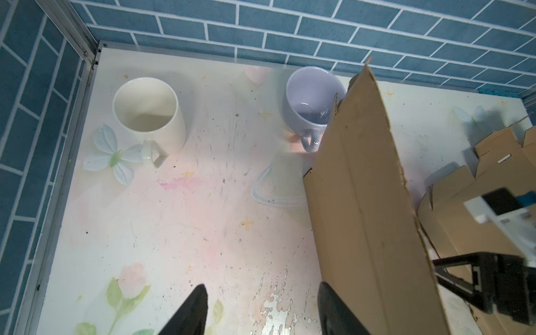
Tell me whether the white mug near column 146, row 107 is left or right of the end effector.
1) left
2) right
1) left
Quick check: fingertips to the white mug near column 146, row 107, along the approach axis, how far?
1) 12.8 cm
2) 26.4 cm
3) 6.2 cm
2) 26.4 cm
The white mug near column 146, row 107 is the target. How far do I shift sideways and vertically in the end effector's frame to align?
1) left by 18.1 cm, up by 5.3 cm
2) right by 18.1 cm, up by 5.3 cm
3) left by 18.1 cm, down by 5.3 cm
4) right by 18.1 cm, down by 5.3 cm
1) left by 18.1 cm, up by 5.3 cm
